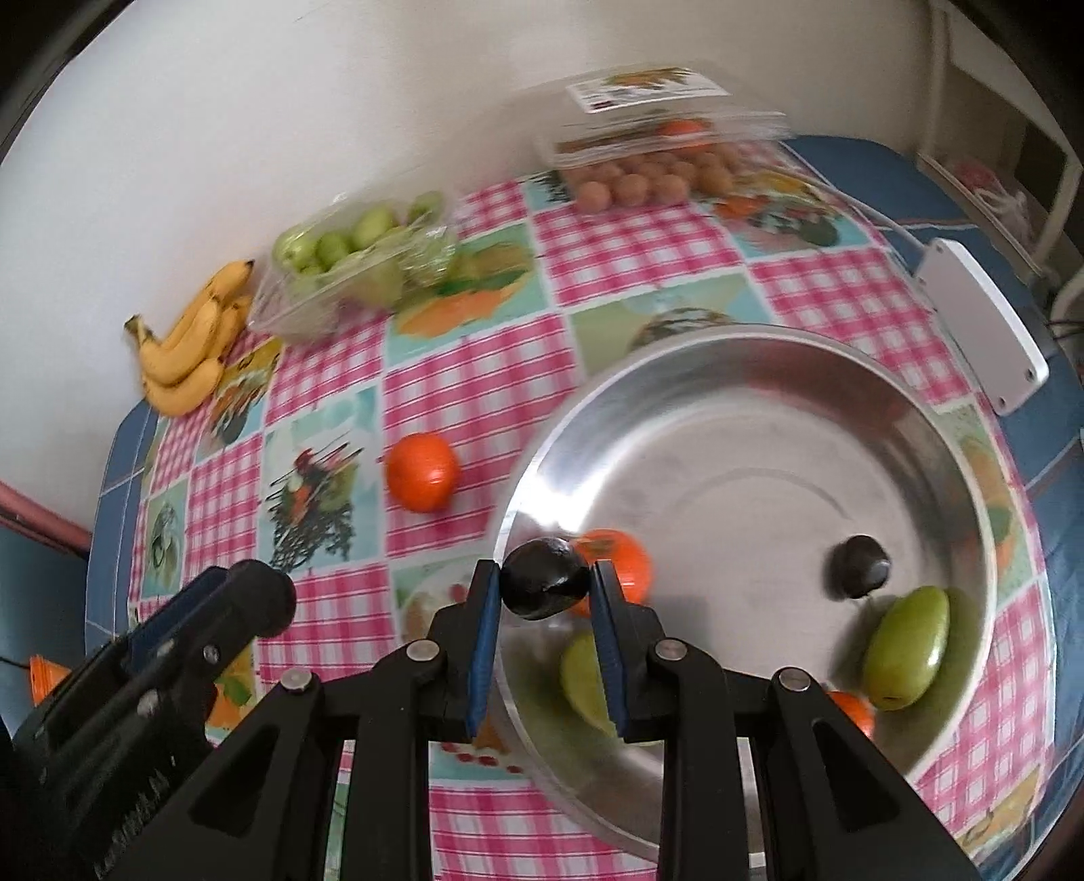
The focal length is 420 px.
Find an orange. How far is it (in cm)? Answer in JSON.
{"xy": [627, 563], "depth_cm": 14.9}
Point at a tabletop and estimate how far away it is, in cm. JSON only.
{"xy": [610, 257], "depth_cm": 24.2}
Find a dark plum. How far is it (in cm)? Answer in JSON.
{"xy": [859, 566], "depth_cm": 13.0}
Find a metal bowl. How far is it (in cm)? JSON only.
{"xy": [746, 379], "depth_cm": 17.8}
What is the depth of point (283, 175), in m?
0.264
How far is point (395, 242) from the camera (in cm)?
23.2
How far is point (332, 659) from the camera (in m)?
0.197
